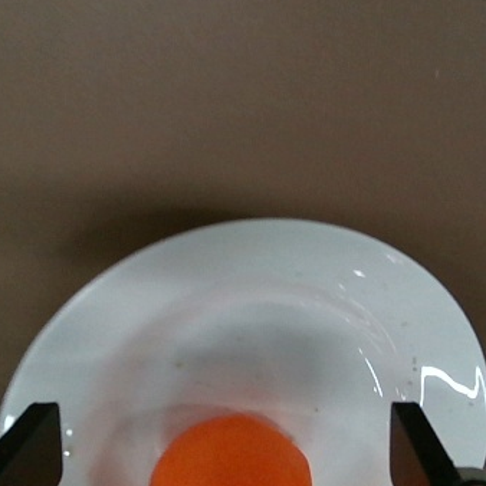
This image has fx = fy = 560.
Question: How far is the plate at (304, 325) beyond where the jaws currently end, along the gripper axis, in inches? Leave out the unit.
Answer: 4.0

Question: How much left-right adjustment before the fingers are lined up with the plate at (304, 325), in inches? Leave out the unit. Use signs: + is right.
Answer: 1.2

